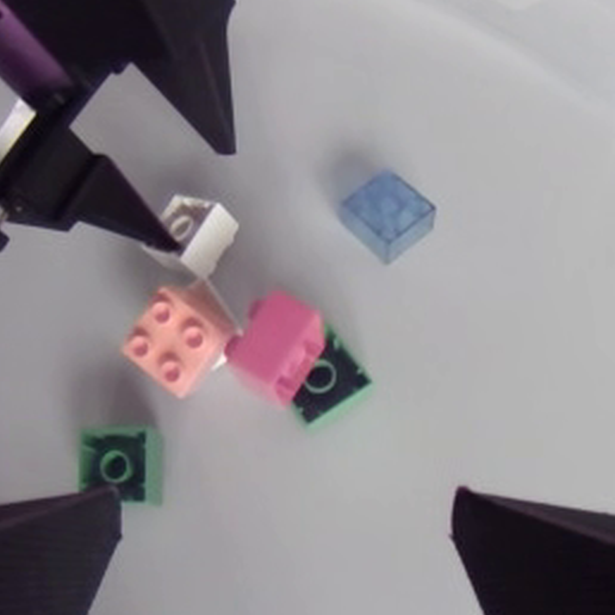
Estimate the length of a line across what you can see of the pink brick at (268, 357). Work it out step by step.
Real span ≈ 3.3 cm
Endpoints: (250, 387), (301, 307)
Apparent span = √((301 - 250)² + (387 - 307)²) = 95 px
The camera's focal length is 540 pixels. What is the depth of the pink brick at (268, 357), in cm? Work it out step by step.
Depth = focal length · real span / apparent span = 540 · 3.3 / 95 = 18.8 cm
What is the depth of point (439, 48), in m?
0.30
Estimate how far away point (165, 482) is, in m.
0.23
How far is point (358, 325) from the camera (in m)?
0.24
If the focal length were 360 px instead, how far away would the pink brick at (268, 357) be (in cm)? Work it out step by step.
Depth = focal length · real span / apparent span = 360 · 3.3 / 95 = 12.5 cm
